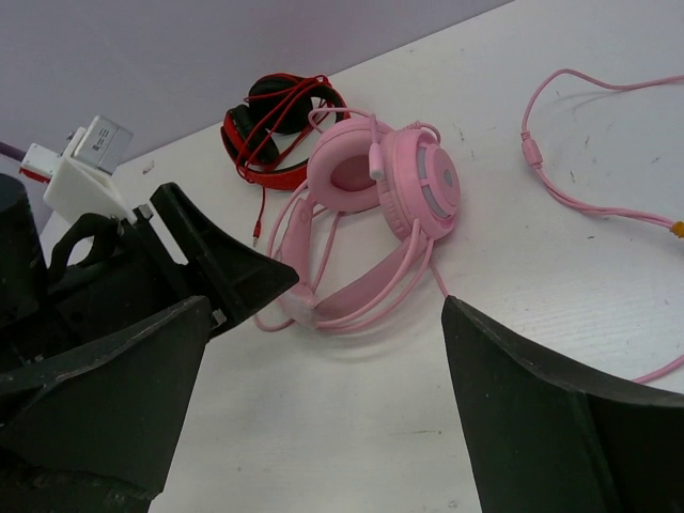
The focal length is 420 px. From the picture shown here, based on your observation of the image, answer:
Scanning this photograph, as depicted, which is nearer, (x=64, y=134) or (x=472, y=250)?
(x=472, y=250)

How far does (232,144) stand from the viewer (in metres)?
0.559

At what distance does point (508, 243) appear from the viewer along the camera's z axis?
0.375 m

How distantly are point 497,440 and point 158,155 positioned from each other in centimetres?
81.8

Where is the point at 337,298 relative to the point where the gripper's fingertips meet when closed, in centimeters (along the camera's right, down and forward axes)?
(0.2, 1.4, 21.4)

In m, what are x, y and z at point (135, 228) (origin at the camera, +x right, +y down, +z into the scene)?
(-0.121, -0.020, 0.244)

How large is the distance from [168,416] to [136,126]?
0.777 metres

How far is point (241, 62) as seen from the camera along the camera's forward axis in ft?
2.134

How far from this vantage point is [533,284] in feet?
1.130

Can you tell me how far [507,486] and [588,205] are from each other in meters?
0.325

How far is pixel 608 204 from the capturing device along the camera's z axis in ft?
1.155

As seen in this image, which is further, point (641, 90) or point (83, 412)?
point (641, 90)

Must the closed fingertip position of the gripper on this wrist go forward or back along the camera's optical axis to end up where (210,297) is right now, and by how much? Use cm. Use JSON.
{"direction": "forward", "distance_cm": 11.1}

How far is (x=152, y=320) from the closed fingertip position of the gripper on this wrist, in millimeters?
57

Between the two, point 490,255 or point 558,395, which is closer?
point 558,395

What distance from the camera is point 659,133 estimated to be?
0.366 metres

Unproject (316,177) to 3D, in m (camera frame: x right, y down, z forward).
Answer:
(-0.026, -0.085, 0.421)

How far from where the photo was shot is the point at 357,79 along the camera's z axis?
62.0cm

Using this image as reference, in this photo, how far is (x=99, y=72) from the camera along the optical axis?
2.199 feet

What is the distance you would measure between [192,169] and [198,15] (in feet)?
0.745

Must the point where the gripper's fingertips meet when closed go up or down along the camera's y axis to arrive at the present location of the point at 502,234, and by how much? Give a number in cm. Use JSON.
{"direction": "up", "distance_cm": 4.2}

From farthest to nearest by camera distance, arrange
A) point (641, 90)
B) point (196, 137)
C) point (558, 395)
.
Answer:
point (196, 137) → point (641, 90) → point (558, 395)

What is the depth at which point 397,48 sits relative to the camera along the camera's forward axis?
620 mm

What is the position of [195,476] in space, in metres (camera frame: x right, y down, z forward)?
(-0.138, 0.200, 0.389)

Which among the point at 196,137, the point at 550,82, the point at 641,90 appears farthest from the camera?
the point at 196,137

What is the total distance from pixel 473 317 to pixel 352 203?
347 millimetres

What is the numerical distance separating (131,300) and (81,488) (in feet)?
0.570
